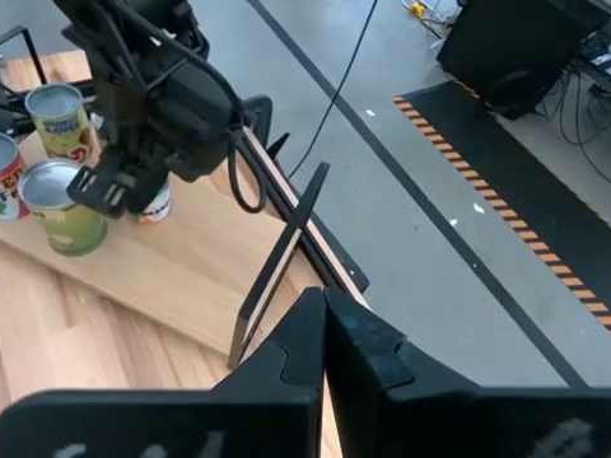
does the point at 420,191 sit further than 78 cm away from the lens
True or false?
true

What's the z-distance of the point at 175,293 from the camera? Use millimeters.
483 mm, roughly.

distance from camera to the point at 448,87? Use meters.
Maybe 2.481 m.

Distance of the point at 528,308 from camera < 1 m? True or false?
false

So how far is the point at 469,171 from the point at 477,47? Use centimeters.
Around 78.4 cm.

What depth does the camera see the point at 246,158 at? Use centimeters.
It's about 67.2 cm away.

